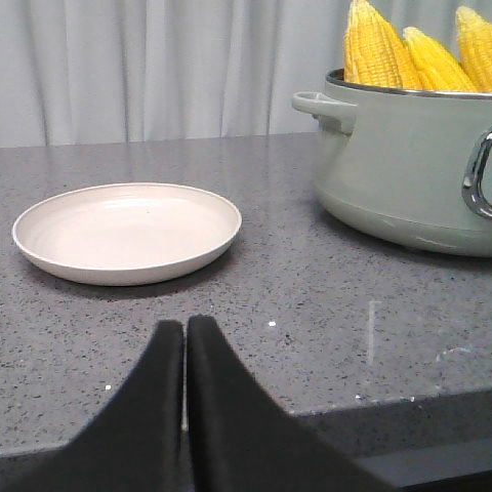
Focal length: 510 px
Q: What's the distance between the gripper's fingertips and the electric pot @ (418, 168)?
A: roughly 0.331 metres
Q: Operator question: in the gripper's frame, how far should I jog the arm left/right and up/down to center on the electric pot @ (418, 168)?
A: right: 0.183 metres; down: 0.031 metres
